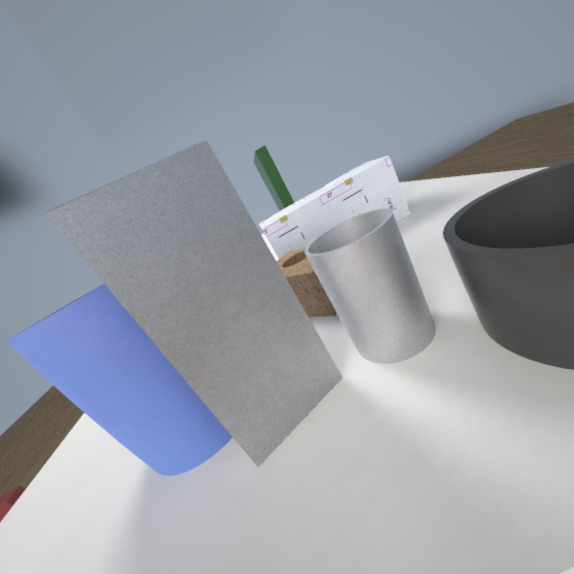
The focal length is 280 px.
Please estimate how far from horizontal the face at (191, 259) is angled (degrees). 90 deg
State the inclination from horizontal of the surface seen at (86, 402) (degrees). 89 deg
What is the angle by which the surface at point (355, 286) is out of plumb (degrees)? 0 deg
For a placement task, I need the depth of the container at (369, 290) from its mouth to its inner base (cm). 6.5 cm
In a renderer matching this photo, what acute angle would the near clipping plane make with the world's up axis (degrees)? 19 deg
